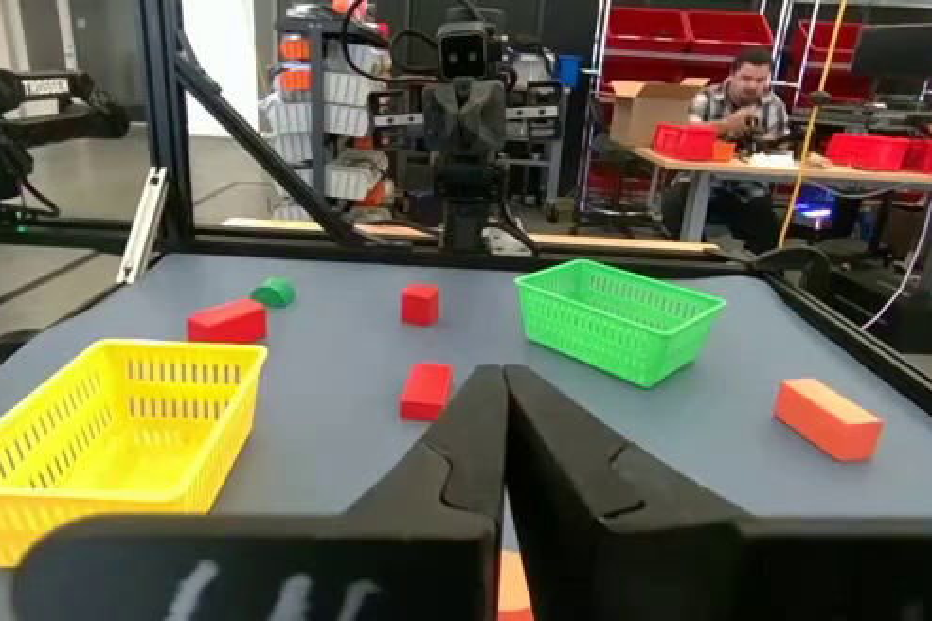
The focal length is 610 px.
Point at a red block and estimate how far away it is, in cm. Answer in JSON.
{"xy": [233, 324], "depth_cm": 50.3}
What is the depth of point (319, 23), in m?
2.557
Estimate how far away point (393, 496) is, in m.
0.060
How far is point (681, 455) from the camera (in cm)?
39.6
